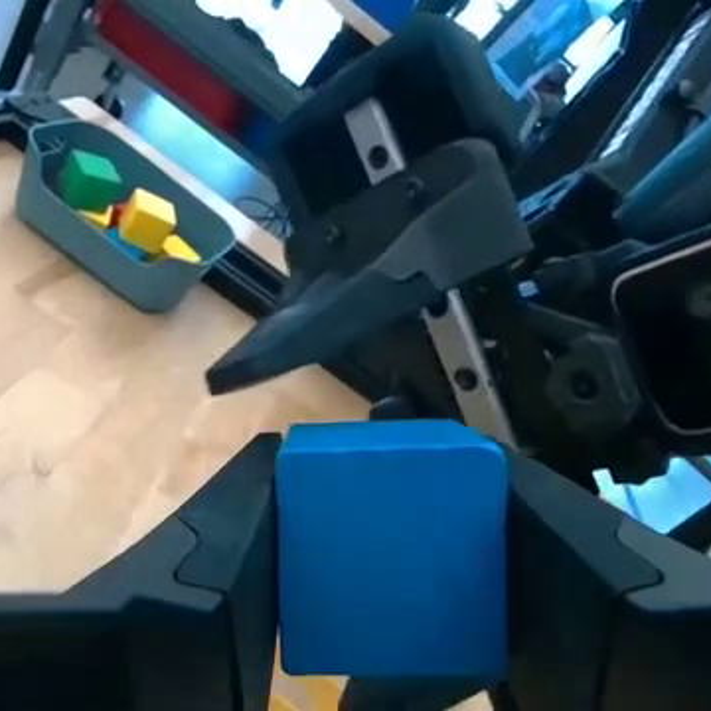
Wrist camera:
**Question:** If the items were listed from top to bottom as they appear in the image, would the yellow block at (145, 226) come after the blue cube at (392, 486)?
**Answer:** no

**Question:** If you swept your gaze across the photo from one side edge to the other, which edge, right or left, should you start from to reach the yellow block at (145, 226) as early as possible?
**Answer:** left

**Question:** Scanning the image from right to left, is the blue cube at (392, 486) passed before the green cube at (89, 174)?
**Answer:** yes

**Question:** If the green cube at (89, 174) and the blue cube at (392, 486) were towed in a line straight toward the camera, would the green cube at (89, 174) be in front?
**Answer:** no

**Question:** If the blue cube at (392, 486) drifted to the left in the image, would it gain clearance from the green cube at (89, 174)?
**Answer:** no

